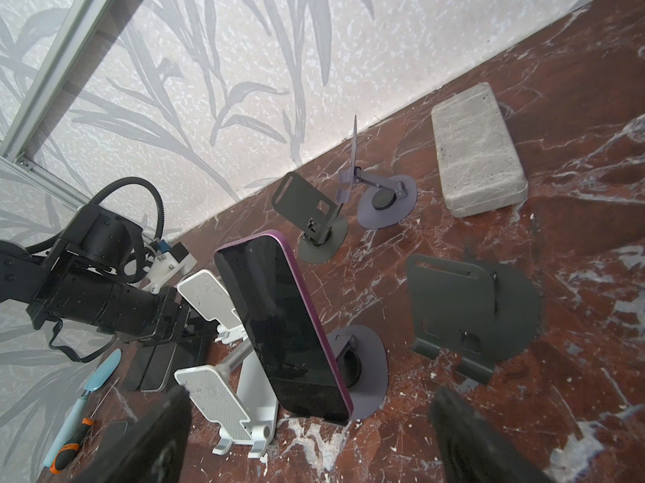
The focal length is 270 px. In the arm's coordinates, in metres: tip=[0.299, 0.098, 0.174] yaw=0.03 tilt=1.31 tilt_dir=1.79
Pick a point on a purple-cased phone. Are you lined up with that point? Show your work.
Purple-cased phone: at (282, 330)
Going straight down, the gripper lands at: (449, 467)
Gap right in the picture ≈ -0.063 m
Gap up in the picture ≈ 0.068 m
Picture right, in the arm's axes = (cos(yaw), sin(yaw)) = (cos(0.03), sin(0.03)) = (1.000, 0.030)
Picture up, in the arm's axes = (-sin(yaw), cos(yaw)) = (-0.030, 1.000)
Move = gap right · picture right + gap up · picture up = -0.063 · (1.000, 0.030) + 0.068 · (-0.030, 1.000) = (-0.065, 0.066) m
New position = tip + move = (0.299, 0.098) + (-0.065, 0.066) = (0.234, 0.164) m
Distance to move = √((-0.065)² + 0.066²) = 0.093 m
Lined up (within 0.02 m)? 0.093 ≥ 0.02, so no
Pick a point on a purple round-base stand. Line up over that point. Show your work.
Purple round-base stand: at (369, 363)
Going straight down, the gripper lands at: (449, 467)
Gap right in the picture ≈ -0.046 m
Gap up in the picture ≈ 0.077 m
Picture right, in the arm's axes = (cos(yaw), sin(yaw)) = (cos(0.03), sin(0.03)) = (1.000, 0.030)
Picture up, in the arm's axes = (-sin(yaw), cos(yaw)) = (-0.030, 1.000)
Move = gap right · picture right + gap up · picture up = -0.046 · (1.000, 0.030) + 0.077 · (-0.030, 1.000) = (-0.048, 0.076) m
New position = tip + move = (0.299, 0.098) + (-0.048, 0.076) = (0.251, 0.174) m
Distance to move = √((-0.048)² + 0.076²) = 0.090 m
Already lined up (within 0.02 m)? 0.090 ≥ 0.02, so no
